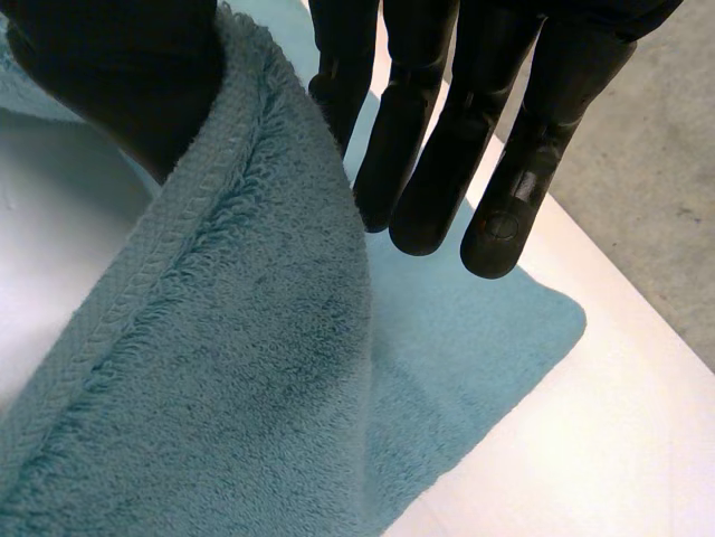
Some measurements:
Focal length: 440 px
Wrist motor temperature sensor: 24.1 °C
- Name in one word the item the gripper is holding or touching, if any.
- Towel
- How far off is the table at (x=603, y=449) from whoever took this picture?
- Approx. 12.5 inches
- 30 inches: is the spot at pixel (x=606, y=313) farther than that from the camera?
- No
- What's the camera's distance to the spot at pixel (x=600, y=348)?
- Approx. 16.4 inches
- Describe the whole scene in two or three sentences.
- A black robotic hand with several jointed fingers reaches in from the top of the view, over a blue-green towel. The towel lies on a white table, with part of it lifted up close to the camera. A grey, speckled floor is visible at the upper right.
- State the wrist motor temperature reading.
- 24.1 °C
